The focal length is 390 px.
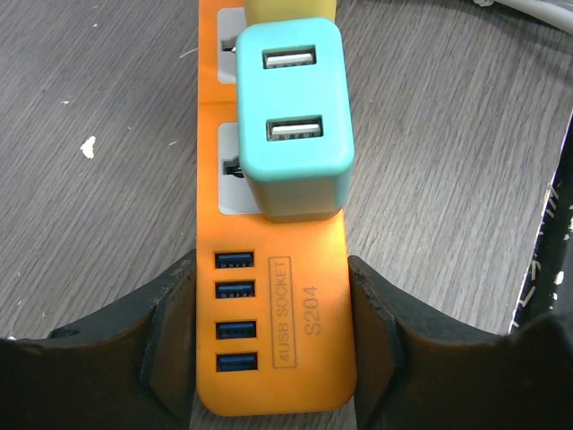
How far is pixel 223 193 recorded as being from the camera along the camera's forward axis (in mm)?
129

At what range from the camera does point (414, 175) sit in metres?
0.17

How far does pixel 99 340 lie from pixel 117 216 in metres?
0.10

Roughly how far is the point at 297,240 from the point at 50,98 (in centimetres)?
13.9

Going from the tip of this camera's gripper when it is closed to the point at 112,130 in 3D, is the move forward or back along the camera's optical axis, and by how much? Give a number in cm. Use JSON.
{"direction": "forward", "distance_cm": 2.3}

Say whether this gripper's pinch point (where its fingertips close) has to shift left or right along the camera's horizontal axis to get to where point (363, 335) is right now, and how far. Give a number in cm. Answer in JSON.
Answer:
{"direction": "right", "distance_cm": 2.7}

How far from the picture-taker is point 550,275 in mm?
155

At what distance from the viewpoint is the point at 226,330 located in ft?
0.39

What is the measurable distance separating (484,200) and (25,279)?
0.19 meters

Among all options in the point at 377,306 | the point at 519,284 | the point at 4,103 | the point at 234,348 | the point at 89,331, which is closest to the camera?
the point at 89,331

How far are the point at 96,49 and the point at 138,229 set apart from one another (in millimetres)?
95

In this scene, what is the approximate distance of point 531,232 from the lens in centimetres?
16.0

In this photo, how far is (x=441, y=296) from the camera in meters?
0.15

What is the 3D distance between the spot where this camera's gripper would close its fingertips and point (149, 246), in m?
0.05

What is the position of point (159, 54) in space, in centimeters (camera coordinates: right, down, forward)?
(-6.1, -7.7, 18.4)

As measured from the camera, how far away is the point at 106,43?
0.611 feet

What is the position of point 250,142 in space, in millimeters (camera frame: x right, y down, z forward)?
(-8, -16, 87)

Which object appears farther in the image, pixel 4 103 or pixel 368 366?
pixel 4 103

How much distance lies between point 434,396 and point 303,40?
0.08 meters

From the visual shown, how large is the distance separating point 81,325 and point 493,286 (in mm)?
145

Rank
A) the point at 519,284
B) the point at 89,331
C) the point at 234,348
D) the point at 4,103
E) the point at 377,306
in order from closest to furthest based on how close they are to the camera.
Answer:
the point at 89,331 < the point at 377,306 < the point at 234,348 < the point at 519,284 < the point at 4,103

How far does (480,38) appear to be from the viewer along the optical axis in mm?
190

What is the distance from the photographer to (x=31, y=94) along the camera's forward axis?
0.581 ft

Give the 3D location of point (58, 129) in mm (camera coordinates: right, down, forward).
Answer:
(-103, -39, 172)

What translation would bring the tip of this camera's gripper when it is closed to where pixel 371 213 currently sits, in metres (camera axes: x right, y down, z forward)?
(0.040, -0.019, 0.012)

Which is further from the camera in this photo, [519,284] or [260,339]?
[519,284]

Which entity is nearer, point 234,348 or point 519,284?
point 234,348
